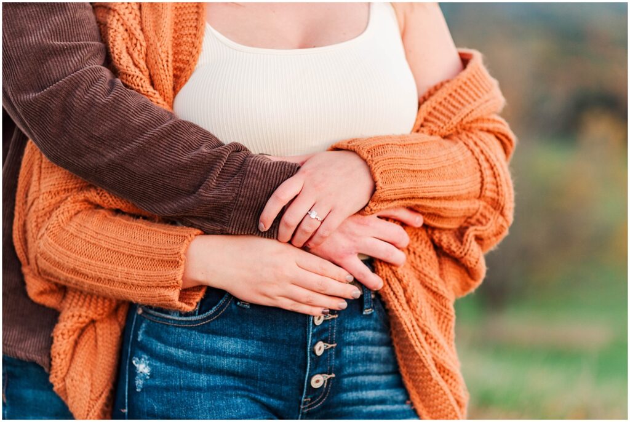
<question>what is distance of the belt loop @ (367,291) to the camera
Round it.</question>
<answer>92 centimetres</answer>
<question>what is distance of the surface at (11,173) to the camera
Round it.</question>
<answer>99 centimetres</answer>
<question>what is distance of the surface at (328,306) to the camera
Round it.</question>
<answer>89 centimetres</answer>
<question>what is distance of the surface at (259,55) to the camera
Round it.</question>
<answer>93 centimetres</answer>
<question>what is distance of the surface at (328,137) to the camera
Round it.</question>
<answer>94 centimetres</answer>
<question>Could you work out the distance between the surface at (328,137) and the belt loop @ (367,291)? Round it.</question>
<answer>16 centimetres</answer>
